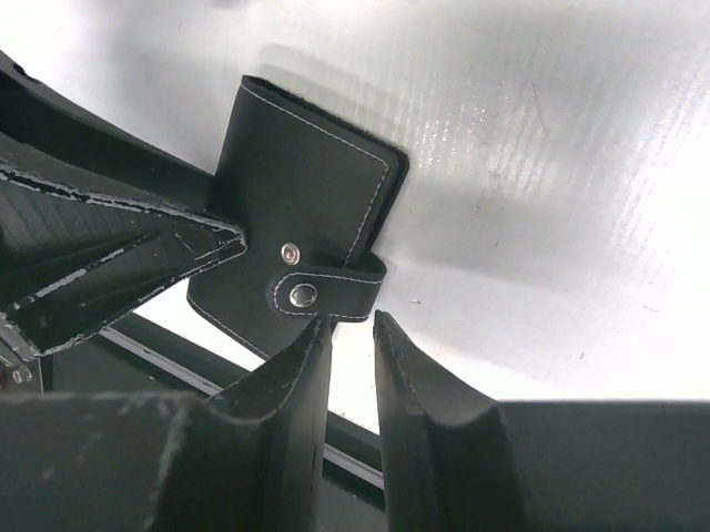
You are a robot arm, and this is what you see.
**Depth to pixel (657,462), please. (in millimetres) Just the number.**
31

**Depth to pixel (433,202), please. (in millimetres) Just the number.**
161

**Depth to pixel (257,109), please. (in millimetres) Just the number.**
170

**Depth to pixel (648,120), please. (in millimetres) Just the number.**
126

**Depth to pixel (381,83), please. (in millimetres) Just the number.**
158

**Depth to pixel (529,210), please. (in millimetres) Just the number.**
147

